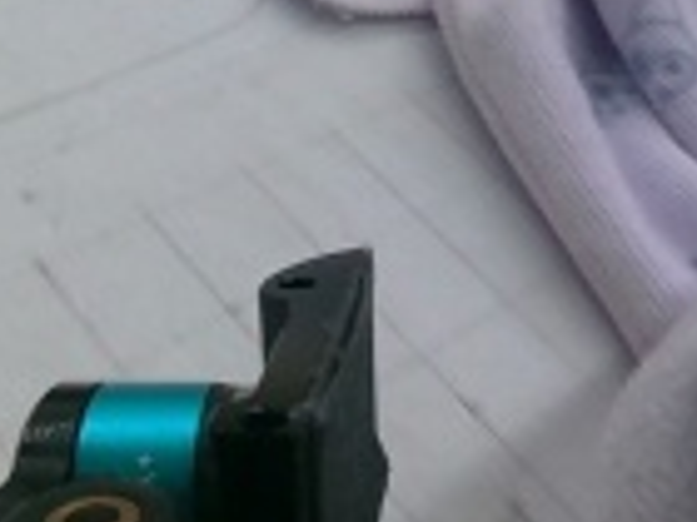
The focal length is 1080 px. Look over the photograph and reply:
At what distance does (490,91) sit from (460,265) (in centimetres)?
3.8

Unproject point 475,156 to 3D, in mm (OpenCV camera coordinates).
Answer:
(25, -20, 204)

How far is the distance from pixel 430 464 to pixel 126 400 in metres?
0.082

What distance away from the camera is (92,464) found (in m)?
0.081

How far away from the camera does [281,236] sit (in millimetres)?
185

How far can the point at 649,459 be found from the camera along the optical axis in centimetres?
11.3

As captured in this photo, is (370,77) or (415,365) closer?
(415,365)

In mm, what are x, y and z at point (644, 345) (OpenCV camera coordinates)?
(49, 14, 173)

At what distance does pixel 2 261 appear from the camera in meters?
0.175

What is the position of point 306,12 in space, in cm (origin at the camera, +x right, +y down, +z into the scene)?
(-0.8, -5.1, 22.6)

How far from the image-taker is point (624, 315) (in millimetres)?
177

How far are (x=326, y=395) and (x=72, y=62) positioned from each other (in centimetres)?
14.4

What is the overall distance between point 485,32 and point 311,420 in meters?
0.144

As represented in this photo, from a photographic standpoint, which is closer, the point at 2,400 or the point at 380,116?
the point at 2,400

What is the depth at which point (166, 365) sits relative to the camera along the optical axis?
165 millimetres

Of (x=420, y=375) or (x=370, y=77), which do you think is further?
(x=370, y=77)

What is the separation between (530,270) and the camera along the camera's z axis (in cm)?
18.7

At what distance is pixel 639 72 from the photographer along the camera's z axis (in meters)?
0.205

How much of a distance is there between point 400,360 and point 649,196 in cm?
5.5

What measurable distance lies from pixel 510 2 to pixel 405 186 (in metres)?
0.043

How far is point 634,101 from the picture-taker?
0.204m
